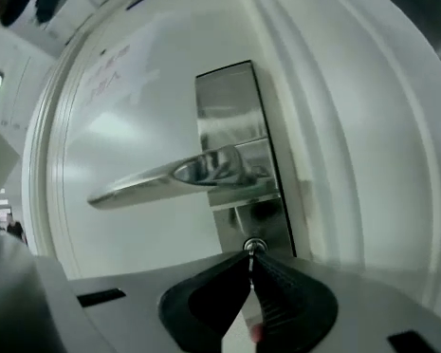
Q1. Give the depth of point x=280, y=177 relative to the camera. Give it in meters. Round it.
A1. Estimated at 0.12 meters.

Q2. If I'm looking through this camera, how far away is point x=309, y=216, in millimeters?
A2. Estimated at 101 millimeters.

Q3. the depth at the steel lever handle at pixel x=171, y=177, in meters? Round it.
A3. It's about 0.08 meters away.

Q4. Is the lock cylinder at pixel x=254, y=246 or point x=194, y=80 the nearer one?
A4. Looks like the lock cylinder at pixel x=254, y=246.

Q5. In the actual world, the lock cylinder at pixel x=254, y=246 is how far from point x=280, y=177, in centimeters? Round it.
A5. Around 7 centimeters.

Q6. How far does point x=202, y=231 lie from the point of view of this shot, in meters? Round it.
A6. Roughly 0.15 meters.

